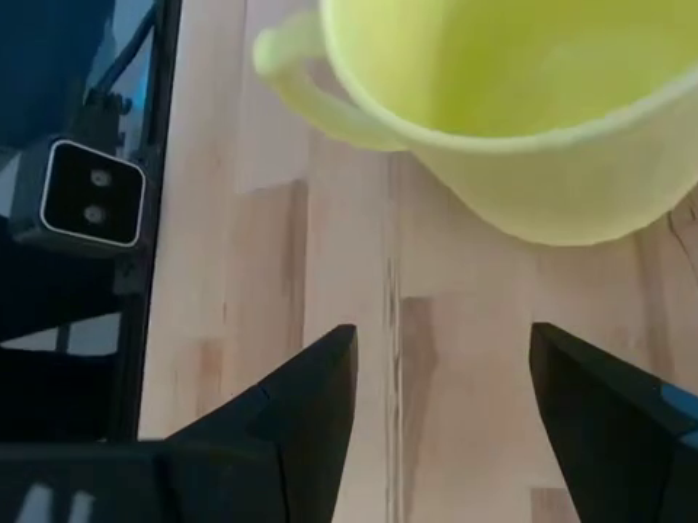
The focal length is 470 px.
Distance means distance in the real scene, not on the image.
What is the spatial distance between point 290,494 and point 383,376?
116 millimetres

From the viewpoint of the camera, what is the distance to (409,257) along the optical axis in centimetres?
18.1

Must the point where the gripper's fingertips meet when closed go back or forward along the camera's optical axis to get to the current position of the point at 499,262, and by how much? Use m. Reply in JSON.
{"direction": "forward", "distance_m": 0.055}

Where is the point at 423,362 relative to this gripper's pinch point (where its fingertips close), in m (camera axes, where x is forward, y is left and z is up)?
(0.062, -0.004, -0.018)

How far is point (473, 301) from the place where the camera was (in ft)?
0.538

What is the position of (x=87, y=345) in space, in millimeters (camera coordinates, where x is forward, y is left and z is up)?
(269, 138, -45)

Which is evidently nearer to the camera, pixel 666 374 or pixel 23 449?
pixel 23 449

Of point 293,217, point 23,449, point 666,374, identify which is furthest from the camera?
point 293,217

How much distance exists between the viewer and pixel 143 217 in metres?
0.251

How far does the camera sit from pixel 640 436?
61mm

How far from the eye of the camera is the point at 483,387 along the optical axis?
15.6 cm

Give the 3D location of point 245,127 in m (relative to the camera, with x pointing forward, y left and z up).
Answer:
(0.243, 0.051, 0.067)

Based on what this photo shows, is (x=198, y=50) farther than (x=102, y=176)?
Yes

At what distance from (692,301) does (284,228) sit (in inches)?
6.25

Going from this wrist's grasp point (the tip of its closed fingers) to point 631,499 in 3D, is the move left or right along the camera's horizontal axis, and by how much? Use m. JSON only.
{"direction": "right", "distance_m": 0.017}

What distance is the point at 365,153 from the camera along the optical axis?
20.1 centimetres

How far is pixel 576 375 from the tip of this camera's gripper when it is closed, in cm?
3.3

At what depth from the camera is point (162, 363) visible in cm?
23.9

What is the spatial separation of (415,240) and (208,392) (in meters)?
0.117

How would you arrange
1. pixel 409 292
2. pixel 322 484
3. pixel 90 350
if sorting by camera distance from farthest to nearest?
pixel 90 350, pixel 409 292, pixel 322 484

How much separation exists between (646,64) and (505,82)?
4.7 centimetres

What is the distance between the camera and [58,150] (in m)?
0.223

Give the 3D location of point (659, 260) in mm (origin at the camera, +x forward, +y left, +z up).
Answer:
(135, -96, 0)

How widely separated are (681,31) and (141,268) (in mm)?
253

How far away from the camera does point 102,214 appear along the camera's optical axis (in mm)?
234

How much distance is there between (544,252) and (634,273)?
2.9cm

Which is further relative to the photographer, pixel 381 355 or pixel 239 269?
pixel 239 269
